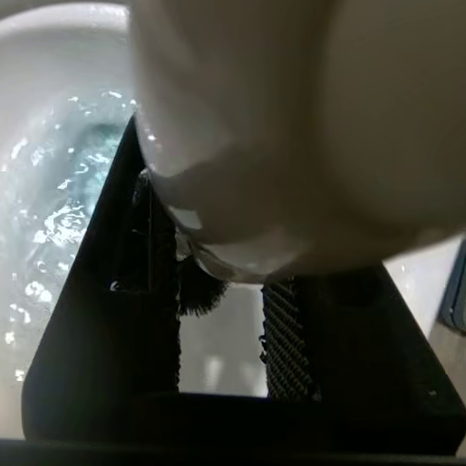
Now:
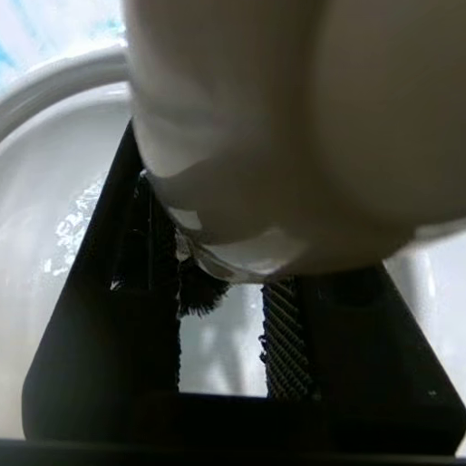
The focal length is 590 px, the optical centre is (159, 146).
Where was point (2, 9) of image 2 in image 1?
out of view
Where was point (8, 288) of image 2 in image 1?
out of view
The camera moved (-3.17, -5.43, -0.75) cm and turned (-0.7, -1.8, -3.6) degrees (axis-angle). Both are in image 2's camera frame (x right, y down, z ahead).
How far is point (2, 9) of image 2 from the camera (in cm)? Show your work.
In image 1: out of view, so can't triangulate
Depth ~ 31.1 cm
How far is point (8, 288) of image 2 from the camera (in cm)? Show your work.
In image 1: out of view, so can't triangulate
Depth ~ 41.5 cm
